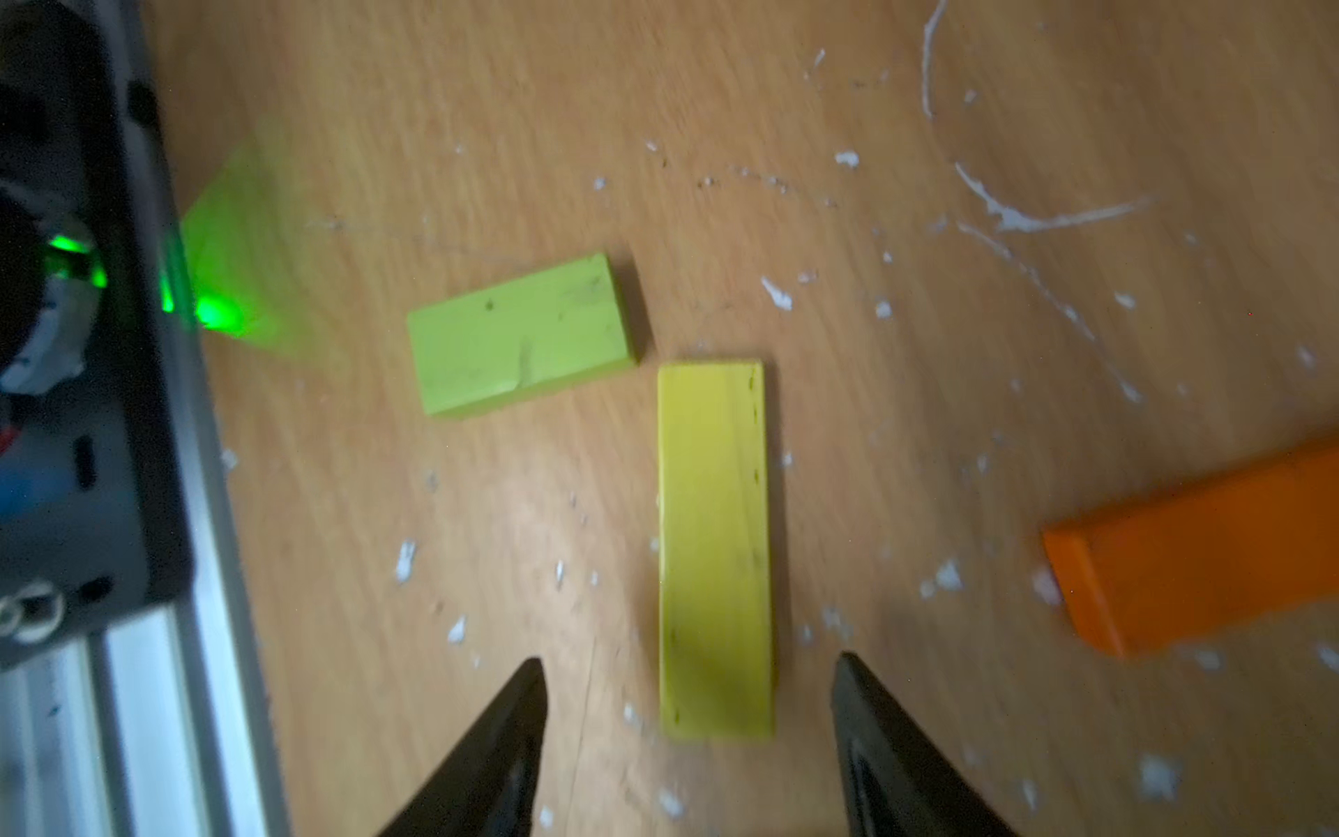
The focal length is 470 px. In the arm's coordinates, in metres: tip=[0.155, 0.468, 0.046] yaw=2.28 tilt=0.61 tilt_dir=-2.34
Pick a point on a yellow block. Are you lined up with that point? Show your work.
Yellow block: at (715, 543)
Spot straight below the gripper: (684, 646)
Error right in the picture ≈ 0.007 m
Error up in the picture ≈ 0.024 m
Picture right, in the arm's axes = (cos(yaw), sin(yaw)) = (cos(2.28), sin(2.28)) = (-0.651, 0.759)
Picture up, in the arm's axes = (-sin(yaw), cos(yaw)) = (-0.759, -0.651)
Move = error right × picture right + error up × picture up = 0.007 × (-0.651, 0.759) + 0.024 × (-0.759, -0.651) = (-0.023, -0.010) m
New position = tip + move = (0.155, 0.468) + (-0.023, -0.010) = (0.132, 0.458) m
Distance to move = √((-0.023)² + (-0.010)²) = 0.025 m
Lined up (within 0.02 m)? 0.025 ≥ 0.02, so no
